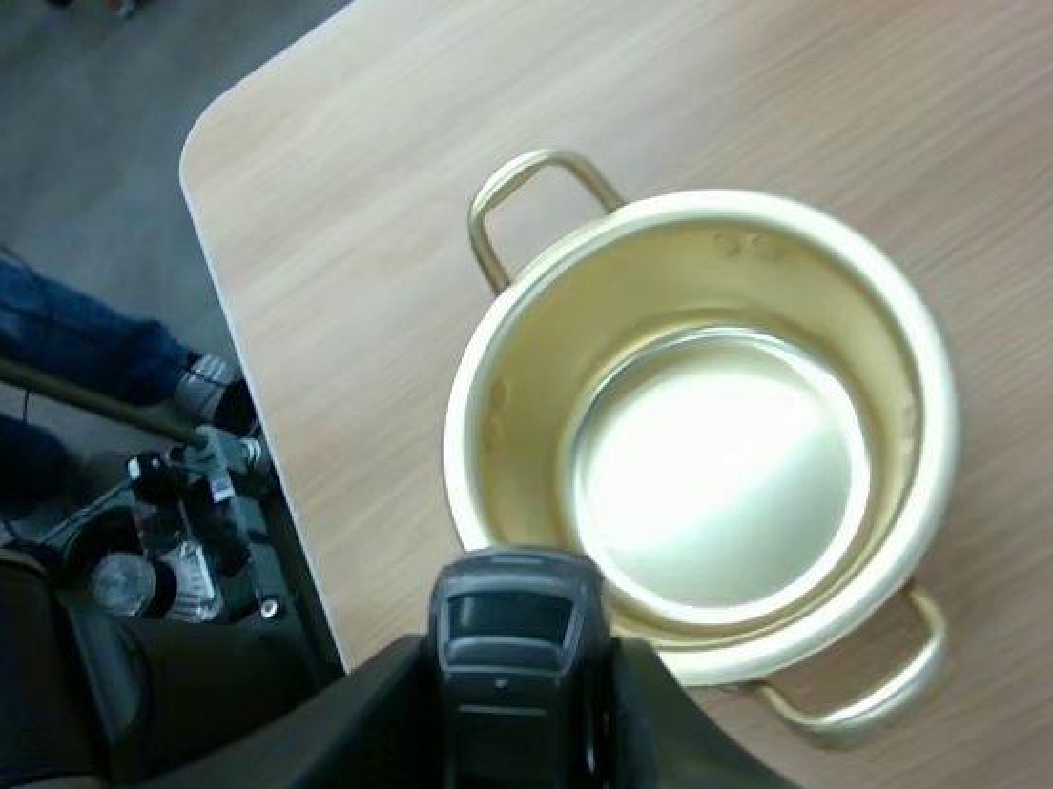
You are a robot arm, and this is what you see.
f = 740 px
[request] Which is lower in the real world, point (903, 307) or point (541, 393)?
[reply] point (541, 393)
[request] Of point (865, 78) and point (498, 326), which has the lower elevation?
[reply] point (865, 78)
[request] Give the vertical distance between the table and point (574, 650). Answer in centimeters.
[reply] 19.4
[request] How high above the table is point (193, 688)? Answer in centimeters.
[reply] 6.6
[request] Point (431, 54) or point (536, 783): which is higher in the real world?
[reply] point (536, 783)
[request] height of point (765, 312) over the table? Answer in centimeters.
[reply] 1.7
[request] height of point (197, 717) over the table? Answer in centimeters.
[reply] 6.6
